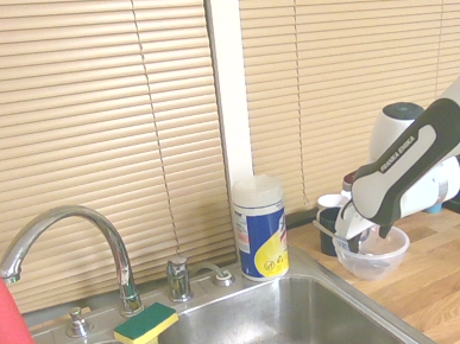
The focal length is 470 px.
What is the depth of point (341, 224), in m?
0.881
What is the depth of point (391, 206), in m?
0.688
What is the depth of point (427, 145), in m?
0.593
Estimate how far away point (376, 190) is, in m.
0.692
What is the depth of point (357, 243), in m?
0.946
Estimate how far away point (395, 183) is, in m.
0.657
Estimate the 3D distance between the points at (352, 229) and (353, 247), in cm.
10.4
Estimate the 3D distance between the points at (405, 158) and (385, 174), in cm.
4.8
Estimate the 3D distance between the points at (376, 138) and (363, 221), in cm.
17.1
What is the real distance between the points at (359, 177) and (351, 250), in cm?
30.3
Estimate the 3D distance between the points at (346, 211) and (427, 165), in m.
0.262
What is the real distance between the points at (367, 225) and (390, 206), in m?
0.223
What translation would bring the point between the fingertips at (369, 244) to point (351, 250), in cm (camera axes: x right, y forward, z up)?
-4.3, -2.4, -1.1
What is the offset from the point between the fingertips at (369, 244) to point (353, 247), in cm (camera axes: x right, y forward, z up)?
-4.1, -4.5, -0.2
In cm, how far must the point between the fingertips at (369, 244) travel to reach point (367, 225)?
11.9
